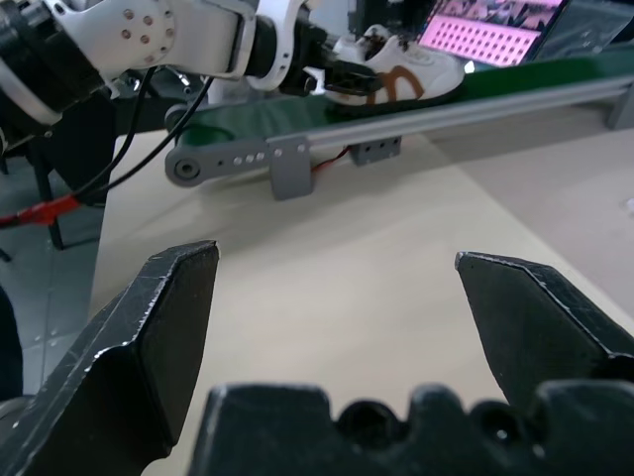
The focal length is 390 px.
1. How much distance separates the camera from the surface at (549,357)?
About 69 millimeters.
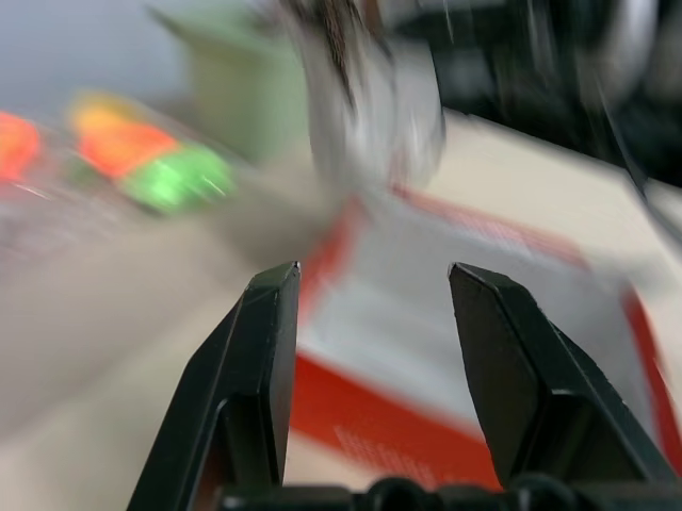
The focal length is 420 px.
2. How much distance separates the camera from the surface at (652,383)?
About 217 millimeters.
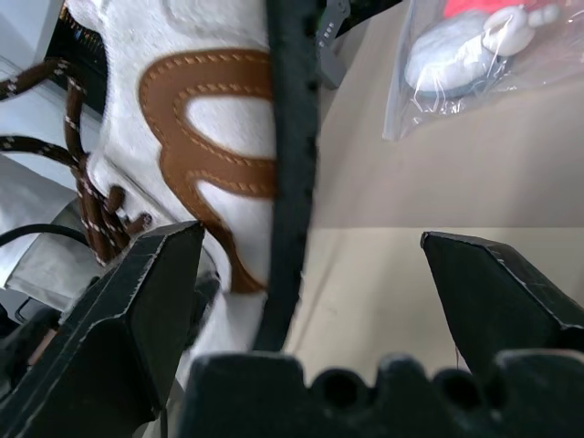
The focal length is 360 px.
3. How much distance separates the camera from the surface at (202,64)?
About 81 millimeters.
